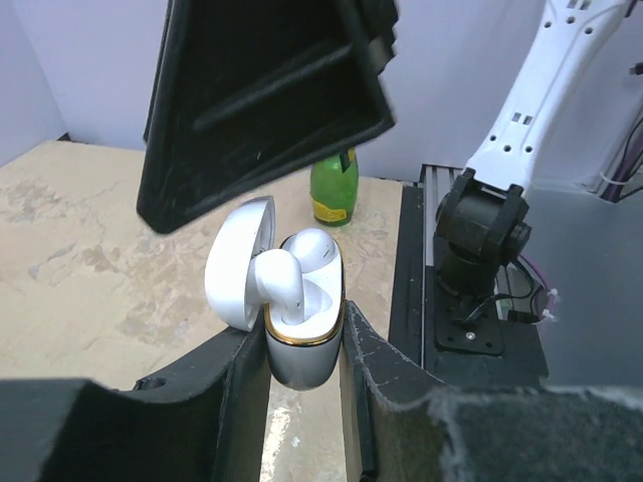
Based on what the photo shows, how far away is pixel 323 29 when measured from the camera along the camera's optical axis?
104 mm

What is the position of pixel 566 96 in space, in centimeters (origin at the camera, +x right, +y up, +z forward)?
(21.9, 13.5, 35.6)

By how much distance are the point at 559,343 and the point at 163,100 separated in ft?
1.496

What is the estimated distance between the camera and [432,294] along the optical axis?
1.559ft

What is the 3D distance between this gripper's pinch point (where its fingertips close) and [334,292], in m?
0.036

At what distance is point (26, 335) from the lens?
0.420 meters

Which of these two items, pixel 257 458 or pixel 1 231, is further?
pixel 1 231

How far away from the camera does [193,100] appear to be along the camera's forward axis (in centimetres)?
10.4

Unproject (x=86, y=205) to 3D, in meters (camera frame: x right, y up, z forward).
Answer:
(-0.376, 0.061, 0.606)

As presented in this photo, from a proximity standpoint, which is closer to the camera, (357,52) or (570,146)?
(357,52)

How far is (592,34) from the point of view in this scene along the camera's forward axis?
33.6 centimetres

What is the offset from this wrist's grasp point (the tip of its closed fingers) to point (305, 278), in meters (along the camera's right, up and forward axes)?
(0.002, 0.014, -0.031)

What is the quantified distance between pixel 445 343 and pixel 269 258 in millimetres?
355

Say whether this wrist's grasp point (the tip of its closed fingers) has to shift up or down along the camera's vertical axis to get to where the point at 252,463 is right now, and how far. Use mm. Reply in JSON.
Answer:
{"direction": "down", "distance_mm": 30}

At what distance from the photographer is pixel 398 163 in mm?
713

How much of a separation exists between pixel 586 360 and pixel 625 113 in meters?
0.398

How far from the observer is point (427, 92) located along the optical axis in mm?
624

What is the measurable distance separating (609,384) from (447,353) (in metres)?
0.158

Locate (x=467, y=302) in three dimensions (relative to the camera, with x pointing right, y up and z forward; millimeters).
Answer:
(161, -67, 449)

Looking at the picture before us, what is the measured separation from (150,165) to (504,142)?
34.8 centimetres

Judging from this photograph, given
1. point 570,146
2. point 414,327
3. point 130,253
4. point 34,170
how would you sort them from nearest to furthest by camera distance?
point 414,327
point 130,253
point 570,146
point 34,170

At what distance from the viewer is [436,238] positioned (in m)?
0.552

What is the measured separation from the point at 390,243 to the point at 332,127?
0.448m

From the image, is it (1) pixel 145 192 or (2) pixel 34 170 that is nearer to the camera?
(1) pixel 145 192

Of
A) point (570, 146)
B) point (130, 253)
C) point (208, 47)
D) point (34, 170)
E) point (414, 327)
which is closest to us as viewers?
point (208, 47)

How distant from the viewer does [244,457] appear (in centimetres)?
8.7

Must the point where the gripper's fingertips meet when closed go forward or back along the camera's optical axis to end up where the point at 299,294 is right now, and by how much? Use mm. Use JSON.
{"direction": "back", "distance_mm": 45}
